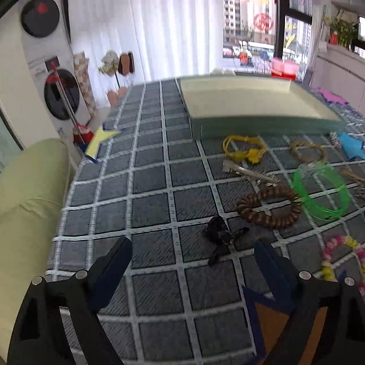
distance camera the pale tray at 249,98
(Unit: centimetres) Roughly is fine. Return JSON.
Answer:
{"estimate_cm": 30}
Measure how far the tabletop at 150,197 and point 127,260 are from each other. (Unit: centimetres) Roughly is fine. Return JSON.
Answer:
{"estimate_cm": 8}
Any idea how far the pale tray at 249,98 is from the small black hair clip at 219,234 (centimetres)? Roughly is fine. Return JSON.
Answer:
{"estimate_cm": 30}
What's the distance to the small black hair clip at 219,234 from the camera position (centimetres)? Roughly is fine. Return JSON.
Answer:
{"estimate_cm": 12}
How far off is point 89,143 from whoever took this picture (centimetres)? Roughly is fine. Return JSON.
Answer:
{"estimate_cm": 114}
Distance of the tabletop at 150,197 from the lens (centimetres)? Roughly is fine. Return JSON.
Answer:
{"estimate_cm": 17}
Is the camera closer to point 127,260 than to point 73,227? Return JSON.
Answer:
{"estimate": true}
